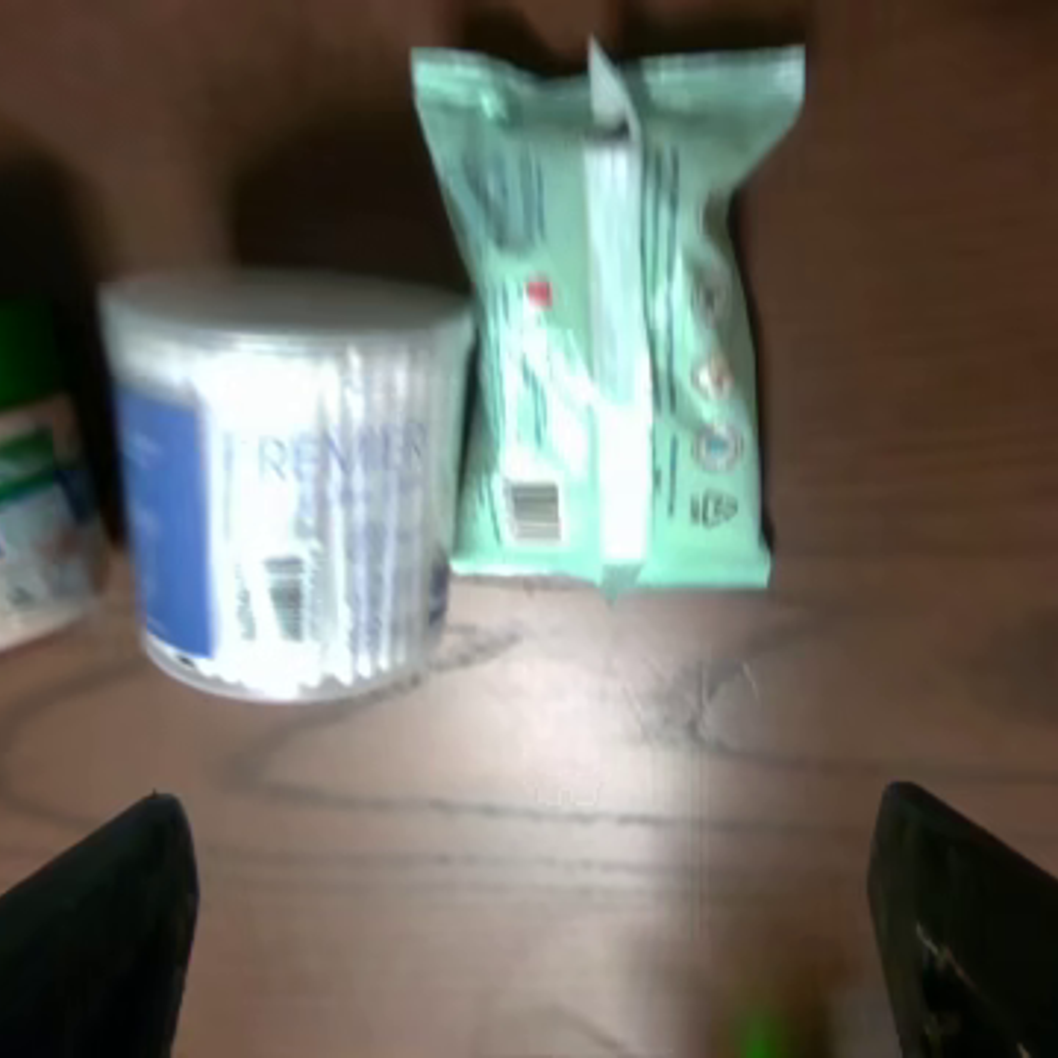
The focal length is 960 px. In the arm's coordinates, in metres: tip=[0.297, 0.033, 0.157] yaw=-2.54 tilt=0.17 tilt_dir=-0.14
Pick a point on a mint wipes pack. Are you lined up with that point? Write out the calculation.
Mint wipes pack: pixel (598, 163)
Going straight down, the gripper lands at: (595, 488)
Offset right in the picture ≈ -0.001 m
Offset up in the picture ≈ 0.073 m
Picture right, in the arm's axes = (cos(yaw), sin(yaw)) = (cos(-2.54), sin(-2.54)) = (-0.824, -0.566)
Picture up, in the arm's axes = (-sin(yaw), cos(yaw)) = (0.566, -0.824)
Move = offset right × picture right + offset up × picture up = -0.001 × (-0.824, -0.566) + 0.073 × (0.566, -0.824) = (0.042, -0.060) m
Goal = tip + move = (0.297, 0.033) + (0.042, -0.060) = (0.339, -0.027) m
Distance to move = √(0.042² + (-0.060)²) = 0.073 m
Lined up (within 0.02 m)? 0.073 ≥ 0.02, so no
